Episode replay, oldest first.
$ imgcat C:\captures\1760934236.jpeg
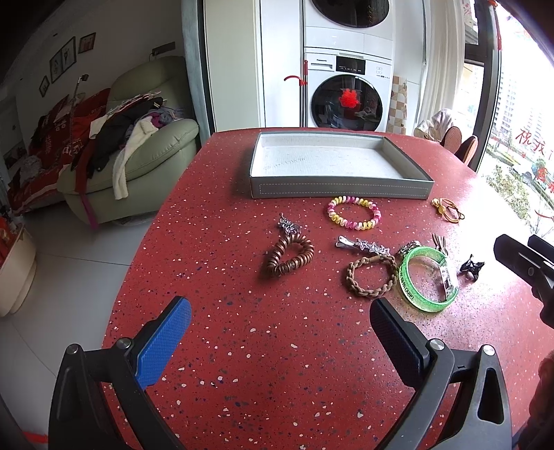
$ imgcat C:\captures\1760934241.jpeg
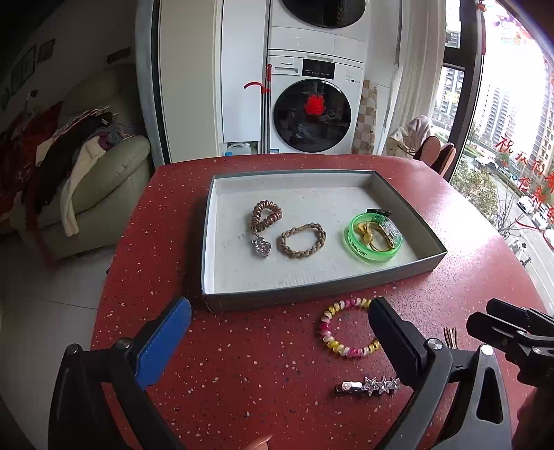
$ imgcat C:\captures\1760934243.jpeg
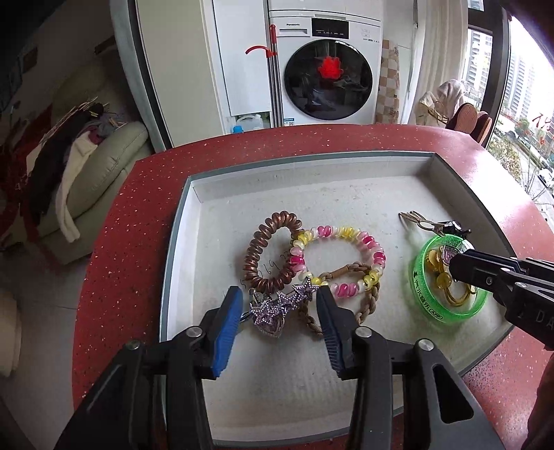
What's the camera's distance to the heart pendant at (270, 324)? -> around 0.125 meters
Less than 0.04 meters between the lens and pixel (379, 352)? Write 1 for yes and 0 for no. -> 0
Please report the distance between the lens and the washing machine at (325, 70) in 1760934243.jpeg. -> around 0.841 meters
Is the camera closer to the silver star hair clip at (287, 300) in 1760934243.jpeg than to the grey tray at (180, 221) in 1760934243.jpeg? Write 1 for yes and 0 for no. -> 1
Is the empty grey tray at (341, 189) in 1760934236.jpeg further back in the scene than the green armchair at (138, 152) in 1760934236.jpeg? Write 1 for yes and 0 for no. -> 0
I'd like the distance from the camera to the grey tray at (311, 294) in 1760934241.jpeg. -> around 0.195 meters
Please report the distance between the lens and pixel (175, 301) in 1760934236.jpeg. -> around 0.097 meters
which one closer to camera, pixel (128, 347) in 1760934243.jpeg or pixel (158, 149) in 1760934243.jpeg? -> pixel (128, 347) in 1760934243.jpeg
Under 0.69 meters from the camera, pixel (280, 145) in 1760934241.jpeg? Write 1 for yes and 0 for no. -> 0
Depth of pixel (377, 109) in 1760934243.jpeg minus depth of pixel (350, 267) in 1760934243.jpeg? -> around 0.931 meters
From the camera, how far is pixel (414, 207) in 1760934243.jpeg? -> around 0.189 meters
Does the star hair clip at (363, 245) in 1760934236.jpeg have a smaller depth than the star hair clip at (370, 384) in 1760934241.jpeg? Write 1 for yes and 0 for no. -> 0
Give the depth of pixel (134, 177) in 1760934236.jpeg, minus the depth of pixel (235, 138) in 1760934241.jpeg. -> -0.384 meters
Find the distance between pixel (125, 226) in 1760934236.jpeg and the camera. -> around 1.110 meters
